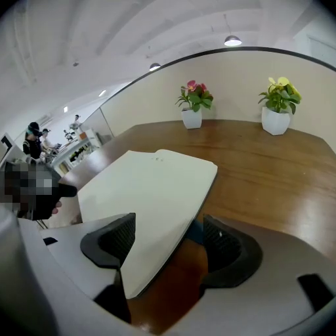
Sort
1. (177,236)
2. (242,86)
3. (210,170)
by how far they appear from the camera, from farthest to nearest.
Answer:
1. (242,86)
2. (210,170)
3. (177,236)

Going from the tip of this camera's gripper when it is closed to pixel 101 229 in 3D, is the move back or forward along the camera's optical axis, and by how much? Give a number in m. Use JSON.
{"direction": "back", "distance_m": 0.053}

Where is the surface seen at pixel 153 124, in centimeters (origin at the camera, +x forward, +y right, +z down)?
(52.6, -8.3, -24.5)

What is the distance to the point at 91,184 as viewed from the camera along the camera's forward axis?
0.735ft

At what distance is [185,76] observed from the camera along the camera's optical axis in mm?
305

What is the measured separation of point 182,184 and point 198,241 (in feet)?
0.26

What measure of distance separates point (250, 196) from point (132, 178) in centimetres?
20.4

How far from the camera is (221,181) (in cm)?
14.3

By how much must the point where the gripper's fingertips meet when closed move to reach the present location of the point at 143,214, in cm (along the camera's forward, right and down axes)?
(2.0, -2.6, 1.2)

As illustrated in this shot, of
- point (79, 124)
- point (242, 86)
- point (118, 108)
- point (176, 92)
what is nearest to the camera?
point (242, 86)

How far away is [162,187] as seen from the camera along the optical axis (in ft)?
0.51

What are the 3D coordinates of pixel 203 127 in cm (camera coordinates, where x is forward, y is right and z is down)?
(31.9, 12.4, -14.0)

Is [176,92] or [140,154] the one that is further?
[176,92]

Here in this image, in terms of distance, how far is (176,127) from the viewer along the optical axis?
39.0 centimetres

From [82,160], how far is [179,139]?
1.623 feet

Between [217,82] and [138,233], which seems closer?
[138,233]

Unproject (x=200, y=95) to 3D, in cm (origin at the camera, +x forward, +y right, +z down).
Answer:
(25.0, 9.7, -21.5)

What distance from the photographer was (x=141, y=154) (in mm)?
268

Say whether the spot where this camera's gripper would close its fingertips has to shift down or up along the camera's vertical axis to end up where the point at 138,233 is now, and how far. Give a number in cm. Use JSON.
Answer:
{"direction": "down", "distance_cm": 3.1}

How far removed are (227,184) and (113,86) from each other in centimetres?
562.4

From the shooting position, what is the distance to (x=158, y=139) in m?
0.33

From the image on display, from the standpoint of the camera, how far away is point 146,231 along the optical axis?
0.11 metres

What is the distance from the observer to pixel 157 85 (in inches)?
15.35

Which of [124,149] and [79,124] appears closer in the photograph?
[124,149]

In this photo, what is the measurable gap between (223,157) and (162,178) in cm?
12.7

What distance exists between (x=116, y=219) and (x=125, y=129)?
0.86 meters

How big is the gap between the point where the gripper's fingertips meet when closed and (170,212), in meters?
0.02
